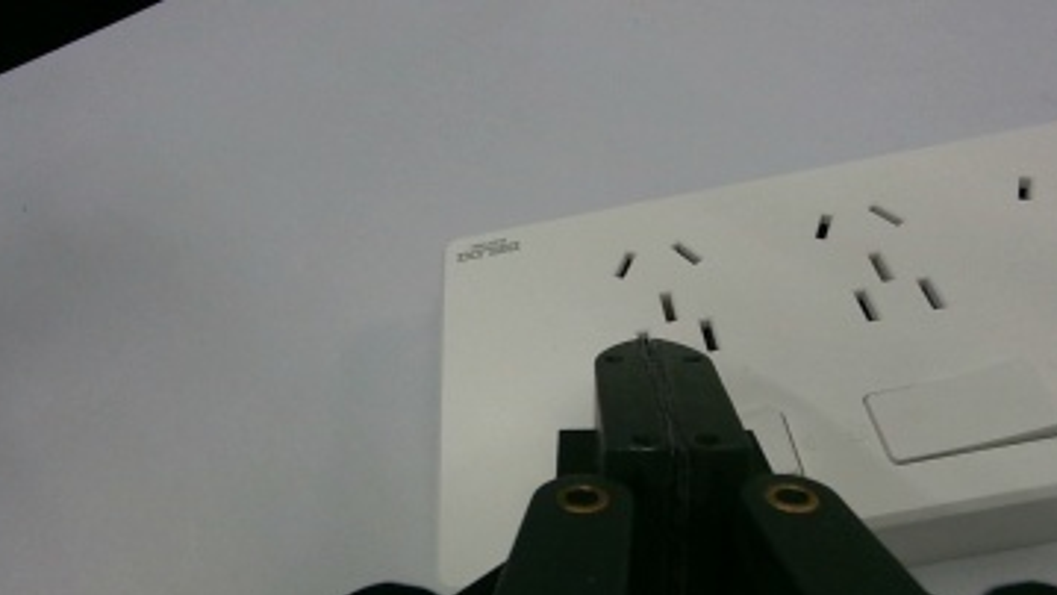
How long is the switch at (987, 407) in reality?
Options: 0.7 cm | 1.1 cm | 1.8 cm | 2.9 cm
2.9 cm
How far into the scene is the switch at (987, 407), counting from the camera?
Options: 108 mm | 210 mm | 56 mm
108 mm
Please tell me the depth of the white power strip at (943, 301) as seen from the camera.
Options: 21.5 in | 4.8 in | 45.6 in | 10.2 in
4.8 in
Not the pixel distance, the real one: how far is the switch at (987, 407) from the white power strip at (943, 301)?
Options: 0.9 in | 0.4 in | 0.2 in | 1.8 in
0.9 in
